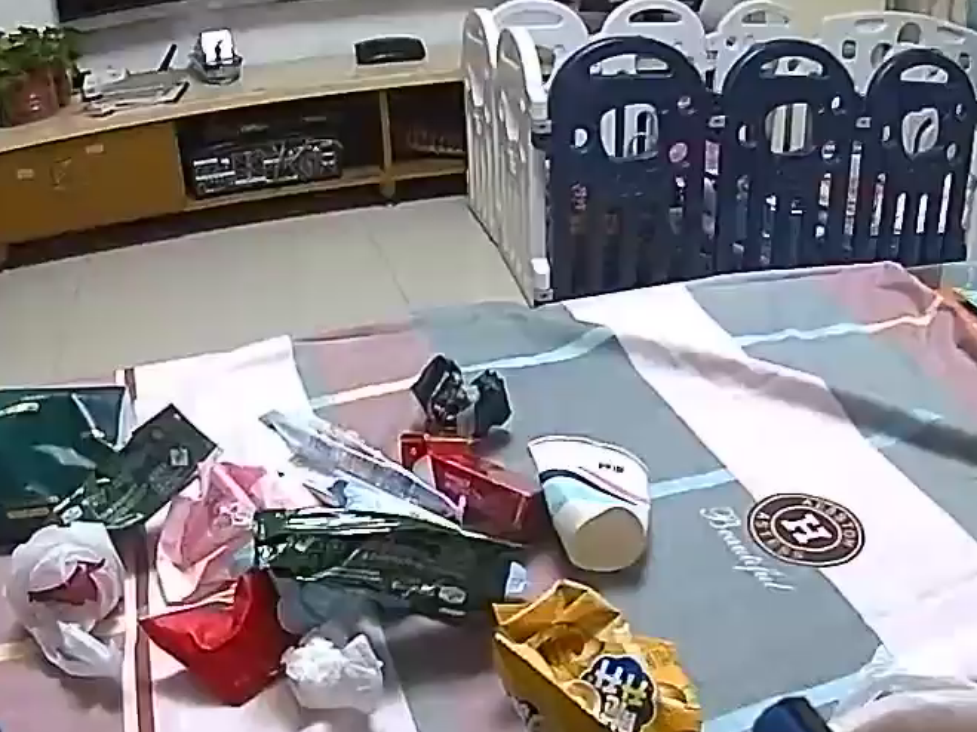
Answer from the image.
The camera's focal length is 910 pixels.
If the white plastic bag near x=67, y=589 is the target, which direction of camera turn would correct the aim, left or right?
Left
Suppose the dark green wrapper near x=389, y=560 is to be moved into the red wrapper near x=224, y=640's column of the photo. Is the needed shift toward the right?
No
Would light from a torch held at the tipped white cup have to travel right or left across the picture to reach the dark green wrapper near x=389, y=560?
Left
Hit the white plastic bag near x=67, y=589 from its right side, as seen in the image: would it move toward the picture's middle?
No
